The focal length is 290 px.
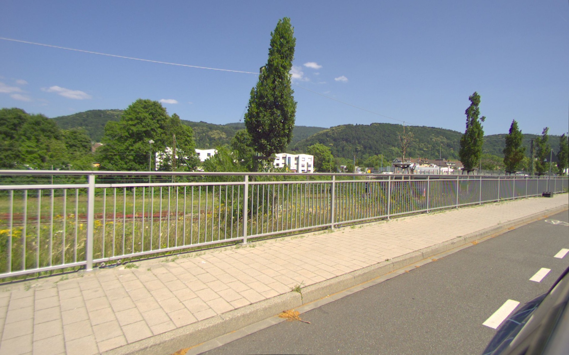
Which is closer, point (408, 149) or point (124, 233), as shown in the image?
point (408, 149)

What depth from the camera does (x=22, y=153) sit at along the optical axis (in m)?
65.2

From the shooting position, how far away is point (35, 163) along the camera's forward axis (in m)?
67.5

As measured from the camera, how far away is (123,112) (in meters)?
80.0

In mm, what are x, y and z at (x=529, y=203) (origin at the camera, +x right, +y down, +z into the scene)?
(11494, 1330, 13584)

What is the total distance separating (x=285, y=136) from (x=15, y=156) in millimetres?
84075

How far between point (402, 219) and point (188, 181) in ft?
21.2

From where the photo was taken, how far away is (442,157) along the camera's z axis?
158 feet

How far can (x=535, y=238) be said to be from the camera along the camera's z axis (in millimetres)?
6971

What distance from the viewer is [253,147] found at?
8.18m

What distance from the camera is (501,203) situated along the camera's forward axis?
13.5 m

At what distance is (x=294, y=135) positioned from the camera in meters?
8.33

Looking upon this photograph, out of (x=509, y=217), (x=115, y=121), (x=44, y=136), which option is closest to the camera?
(x=509, y=217)

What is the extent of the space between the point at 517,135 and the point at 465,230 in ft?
61.2

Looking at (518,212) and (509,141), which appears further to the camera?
(509,141)

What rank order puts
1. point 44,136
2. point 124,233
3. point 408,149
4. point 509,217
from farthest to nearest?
point 44,136, point 124,233, point 408,149, point 509,217

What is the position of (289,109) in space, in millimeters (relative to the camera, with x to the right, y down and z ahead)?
(243, -1659, 7800)

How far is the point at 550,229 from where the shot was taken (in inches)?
321

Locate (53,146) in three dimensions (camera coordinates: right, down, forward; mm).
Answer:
(-53574, -6350, 69277)

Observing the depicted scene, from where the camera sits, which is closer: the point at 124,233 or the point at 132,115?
the point at 124,233

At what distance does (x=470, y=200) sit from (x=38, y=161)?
81239 mm

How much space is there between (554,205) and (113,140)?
82.7 metres

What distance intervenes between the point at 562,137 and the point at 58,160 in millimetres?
88358
